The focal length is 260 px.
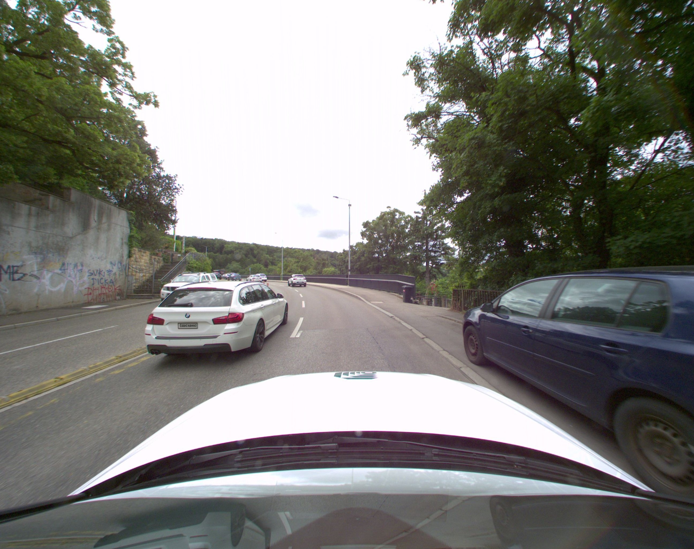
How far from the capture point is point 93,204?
13327mm

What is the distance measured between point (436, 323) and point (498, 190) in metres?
4.06

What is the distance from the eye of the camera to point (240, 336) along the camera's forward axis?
4.39 meters

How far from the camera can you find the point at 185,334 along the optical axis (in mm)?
3787

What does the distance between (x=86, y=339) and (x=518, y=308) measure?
975 cm

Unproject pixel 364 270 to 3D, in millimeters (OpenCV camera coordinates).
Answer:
(1708, -386, 35140)

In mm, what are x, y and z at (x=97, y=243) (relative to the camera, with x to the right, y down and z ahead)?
(-13296, -1528, 13594)

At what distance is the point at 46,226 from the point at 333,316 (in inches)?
505

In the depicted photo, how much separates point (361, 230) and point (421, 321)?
22464 mm

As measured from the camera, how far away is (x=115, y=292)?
14668 millimetres

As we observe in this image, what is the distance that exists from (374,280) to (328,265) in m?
29.2

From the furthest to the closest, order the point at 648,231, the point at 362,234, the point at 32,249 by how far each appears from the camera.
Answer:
the point at 362,234, the point at 32,249, the point at 648,231

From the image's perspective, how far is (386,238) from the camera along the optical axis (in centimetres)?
2902

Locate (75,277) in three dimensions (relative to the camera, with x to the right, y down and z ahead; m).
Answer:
(-13.11, 0.20, 12.30)

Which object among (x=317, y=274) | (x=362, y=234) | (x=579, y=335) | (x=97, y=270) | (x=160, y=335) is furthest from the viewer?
(x=317, y=274)

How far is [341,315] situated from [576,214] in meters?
7.33

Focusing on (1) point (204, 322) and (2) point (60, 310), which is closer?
(1) point (204, 322)

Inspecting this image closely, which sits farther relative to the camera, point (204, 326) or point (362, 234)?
point (362, 234)

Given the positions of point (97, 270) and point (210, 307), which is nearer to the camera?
point (210, 307)

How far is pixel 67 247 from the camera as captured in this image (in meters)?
11.9

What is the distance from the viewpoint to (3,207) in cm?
956

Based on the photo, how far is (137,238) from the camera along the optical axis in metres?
16.0

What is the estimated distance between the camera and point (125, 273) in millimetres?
15444
